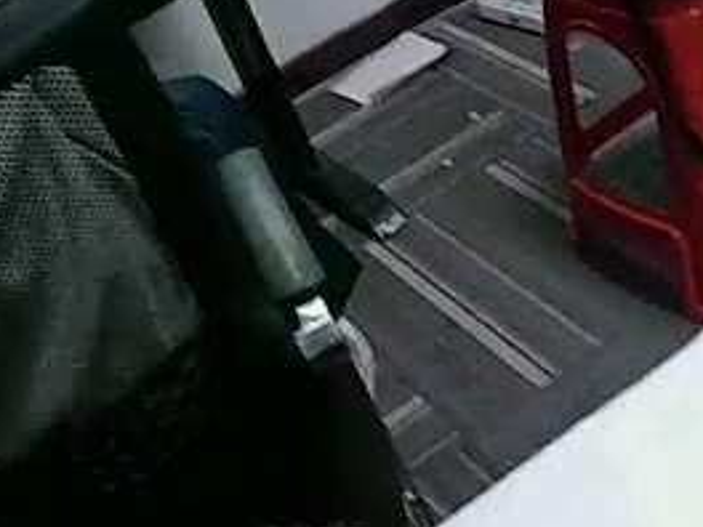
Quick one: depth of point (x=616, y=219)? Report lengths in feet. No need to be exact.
5
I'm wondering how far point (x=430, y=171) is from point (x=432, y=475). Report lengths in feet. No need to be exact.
2
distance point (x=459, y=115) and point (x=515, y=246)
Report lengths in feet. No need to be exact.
1
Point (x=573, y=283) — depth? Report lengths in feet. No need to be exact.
5
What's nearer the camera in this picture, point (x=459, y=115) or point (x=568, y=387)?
point (x=568, y=387)
